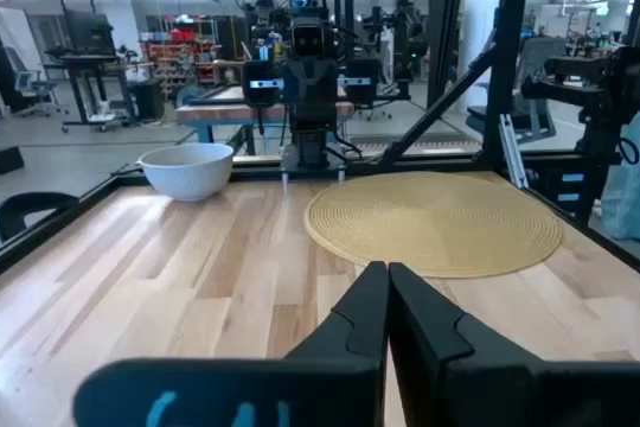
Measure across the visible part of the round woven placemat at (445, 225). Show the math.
Physical span ≈ 36.8 cm
Edges: (306, 211), (561, 238)
Apparent span = √((561 - 306)² + (238 - 211)²) = 256 px
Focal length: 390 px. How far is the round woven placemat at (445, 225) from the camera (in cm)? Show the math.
Distance = focal length × physical span / apparent span = 390 × 36.8 / 256 = 56.1 cm
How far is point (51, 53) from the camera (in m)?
3.950
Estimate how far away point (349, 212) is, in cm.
60.1
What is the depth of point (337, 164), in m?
0.762
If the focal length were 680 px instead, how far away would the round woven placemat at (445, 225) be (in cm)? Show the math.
Distance = focal length × physical span / apparent span = 680 × 36.8 / 256 = 97.7 cm
